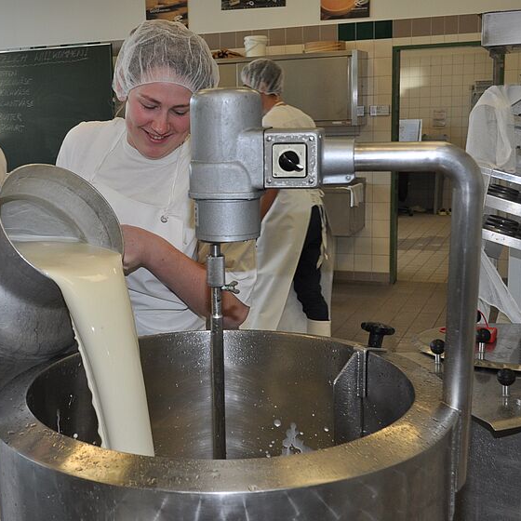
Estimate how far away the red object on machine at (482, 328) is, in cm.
202.0
